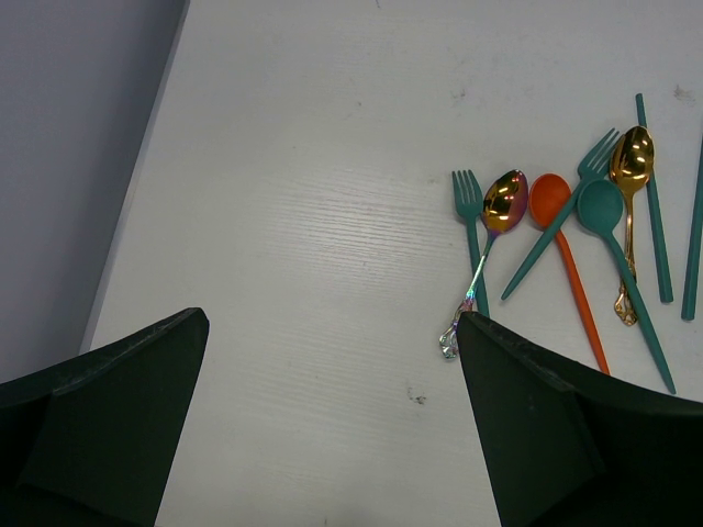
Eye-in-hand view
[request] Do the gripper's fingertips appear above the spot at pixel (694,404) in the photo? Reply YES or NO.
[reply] YES
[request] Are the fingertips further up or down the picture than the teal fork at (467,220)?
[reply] down
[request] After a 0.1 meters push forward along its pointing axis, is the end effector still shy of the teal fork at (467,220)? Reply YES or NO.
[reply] YES
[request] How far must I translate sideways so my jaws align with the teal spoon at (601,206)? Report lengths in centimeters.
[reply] 21.2 centimeters to the right
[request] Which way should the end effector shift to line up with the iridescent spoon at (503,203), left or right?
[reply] right
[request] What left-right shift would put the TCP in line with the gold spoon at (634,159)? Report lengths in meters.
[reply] 0.238 meters to the right
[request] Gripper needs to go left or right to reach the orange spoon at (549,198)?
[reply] right
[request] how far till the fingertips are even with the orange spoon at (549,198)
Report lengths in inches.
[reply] ~7.3 inches
